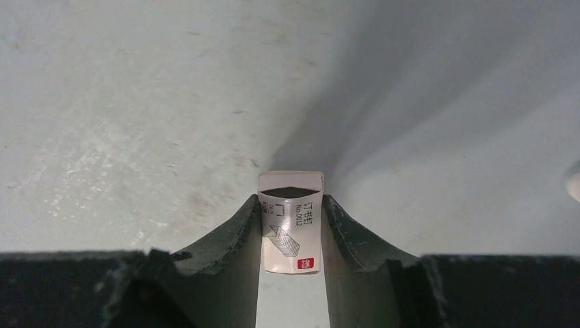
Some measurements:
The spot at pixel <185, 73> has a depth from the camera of 4.8 in.
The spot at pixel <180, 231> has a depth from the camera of 6.5 in.
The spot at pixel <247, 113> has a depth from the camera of 5.2 in.
